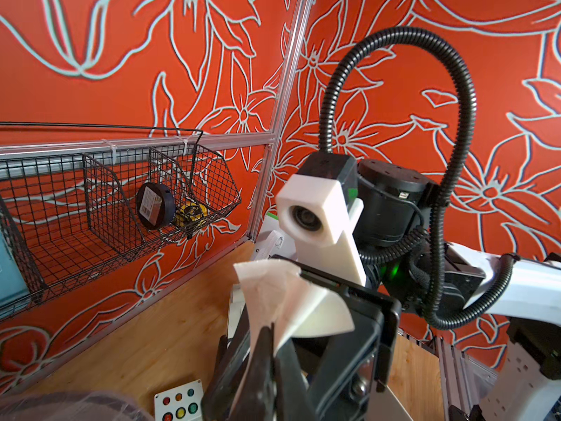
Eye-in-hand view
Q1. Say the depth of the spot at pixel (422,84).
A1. 63.1 centimetres

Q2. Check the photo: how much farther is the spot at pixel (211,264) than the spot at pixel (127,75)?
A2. 42.8 centimetres

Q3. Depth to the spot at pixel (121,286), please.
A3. 54.5 centimetres

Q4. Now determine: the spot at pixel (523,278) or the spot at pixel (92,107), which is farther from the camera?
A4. The spot at pixel (92,107)

